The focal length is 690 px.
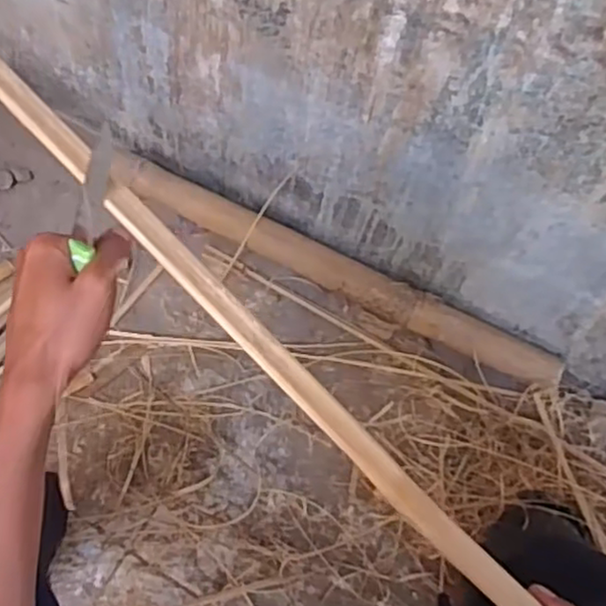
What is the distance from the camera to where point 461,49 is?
0.827m

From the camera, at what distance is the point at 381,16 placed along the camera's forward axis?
0.841 metres

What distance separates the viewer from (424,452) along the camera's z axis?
3.596ft

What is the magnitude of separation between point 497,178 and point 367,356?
36.3 cm

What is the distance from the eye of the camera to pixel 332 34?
891 mm

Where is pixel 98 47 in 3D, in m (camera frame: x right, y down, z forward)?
(-0.349, -0.431, 1.119)

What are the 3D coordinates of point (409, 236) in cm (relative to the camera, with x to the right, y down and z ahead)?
(16.0, -10.7, 112.9)

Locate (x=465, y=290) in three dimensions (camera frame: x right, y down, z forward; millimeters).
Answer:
(255, -22, 1172)

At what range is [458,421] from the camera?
1.130 metres

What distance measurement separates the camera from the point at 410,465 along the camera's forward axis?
1070 mm

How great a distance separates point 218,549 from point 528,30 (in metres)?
0.775

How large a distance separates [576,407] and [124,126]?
920mm

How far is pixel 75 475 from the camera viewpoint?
100.8 centimetres

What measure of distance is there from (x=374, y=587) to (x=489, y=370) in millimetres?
397

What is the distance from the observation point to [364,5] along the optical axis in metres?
0.839

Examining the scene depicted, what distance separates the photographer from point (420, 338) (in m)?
1.203
